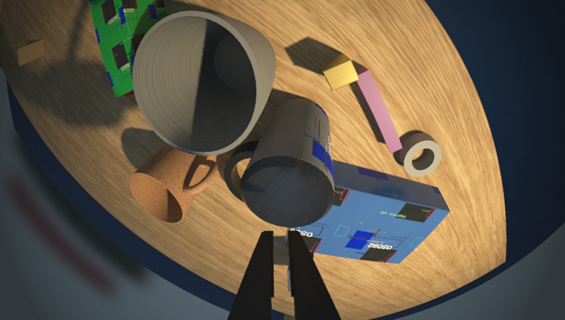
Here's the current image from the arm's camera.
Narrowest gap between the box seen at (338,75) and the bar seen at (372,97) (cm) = 0.4
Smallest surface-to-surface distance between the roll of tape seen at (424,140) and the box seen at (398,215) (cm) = 1.8
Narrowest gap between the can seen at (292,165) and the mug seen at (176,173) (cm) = 7.1
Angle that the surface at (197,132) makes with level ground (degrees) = 87
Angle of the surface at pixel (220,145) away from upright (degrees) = 1
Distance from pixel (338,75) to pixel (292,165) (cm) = 8.5
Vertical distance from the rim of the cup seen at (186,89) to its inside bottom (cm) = 10.8
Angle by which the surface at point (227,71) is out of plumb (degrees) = 90
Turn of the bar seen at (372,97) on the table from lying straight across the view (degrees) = 55
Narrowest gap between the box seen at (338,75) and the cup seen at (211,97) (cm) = 3.8
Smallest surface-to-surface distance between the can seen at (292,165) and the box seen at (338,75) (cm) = 3.0
